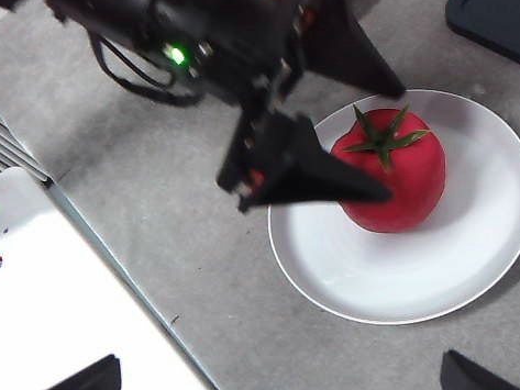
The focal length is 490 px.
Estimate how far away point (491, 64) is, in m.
0.39
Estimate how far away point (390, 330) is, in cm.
33.5
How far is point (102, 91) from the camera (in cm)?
54.5
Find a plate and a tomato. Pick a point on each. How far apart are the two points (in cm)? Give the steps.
Plate: at (416, 275), depth ≈ 34.2 cm
Tomato: at (390, 145), depth ≈ 31.3 cm
Difference in the image plane ≈ 8.7 cm
Depth difference = 34.2 − 31.3 = 2.9 cm
Straight-line distance = √(difference in the image plane² + depth difference²) = √(8.7² + 2.9²) = 9.2 cm
